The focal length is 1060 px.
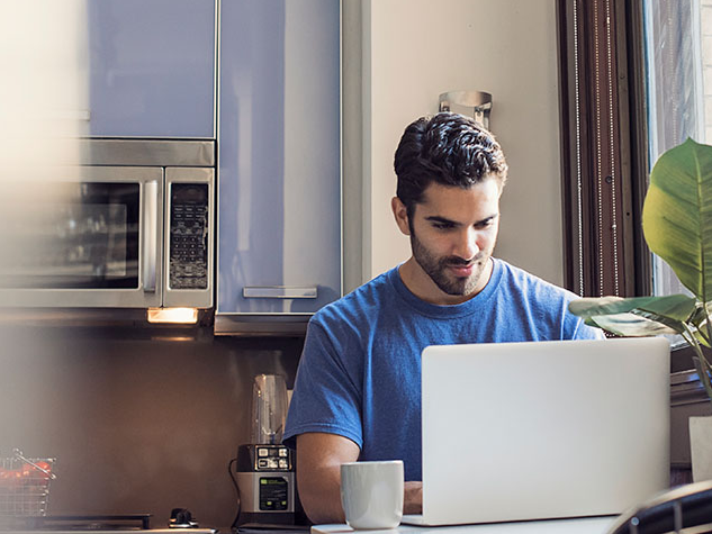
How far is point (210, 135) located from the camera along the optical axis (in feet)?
8.88

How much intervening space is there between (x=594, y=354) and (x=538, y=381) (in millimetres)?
75

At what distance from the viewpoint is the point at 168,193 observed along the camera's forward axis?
2652mm

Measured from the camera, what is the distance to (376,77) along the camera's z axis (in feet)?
8.60

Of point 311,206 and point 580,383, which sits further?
point 311,206

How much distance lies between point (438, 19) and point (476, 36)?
105 mm

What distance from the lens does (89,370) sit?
2.87m

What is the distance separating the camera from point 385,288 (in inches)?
72.7

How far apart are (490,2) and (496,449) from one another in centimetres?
171

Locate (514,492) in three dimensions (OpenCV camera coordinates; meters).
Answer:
(0.18, 0.26, 1.22)

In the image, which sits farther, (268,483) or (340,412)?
(268,483)

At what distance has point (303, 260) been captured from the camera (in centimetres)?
269

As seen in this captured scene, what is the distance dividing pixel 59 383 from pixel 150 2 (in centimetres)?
104

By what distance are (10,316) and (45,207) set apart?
0.31m

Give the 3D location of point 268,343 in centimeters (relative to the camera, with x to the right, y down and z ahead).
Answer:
(-24, 21, 289)

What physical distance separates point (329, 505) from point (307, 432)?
13 cm

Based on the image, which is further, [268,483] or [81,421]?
[81,421]

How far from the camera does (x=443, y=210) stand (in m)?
1.78

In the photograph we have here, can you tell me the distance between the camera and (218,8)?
9.12 ft

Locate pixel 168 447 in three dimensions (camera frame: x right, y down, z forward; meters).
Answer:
(-0.50, 0.49, 2.86)

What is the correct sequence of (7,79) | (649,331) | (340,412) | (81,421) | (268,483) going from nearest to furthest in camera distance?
(7,79), (649,331), (340,412), (268,483), (81,421)

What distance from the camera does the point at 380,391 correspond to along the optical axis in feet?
5.70

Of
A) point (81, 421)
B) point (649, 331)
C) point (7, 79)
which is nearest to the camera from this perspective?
point (7, 79)
